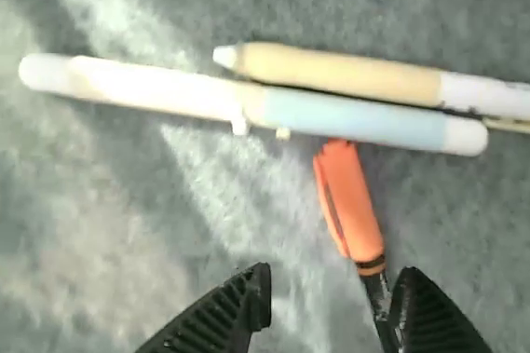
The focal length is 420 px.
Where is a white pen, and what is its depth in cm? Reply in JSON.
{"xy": [96, 79], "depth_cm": 12.7}
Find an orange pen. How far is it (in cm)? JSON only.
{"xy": [345, 197], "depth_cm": 13.8}
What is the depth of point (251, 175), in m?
0.144
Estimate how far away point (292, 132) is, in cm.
13.7
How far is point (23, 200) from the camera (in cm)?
14.6
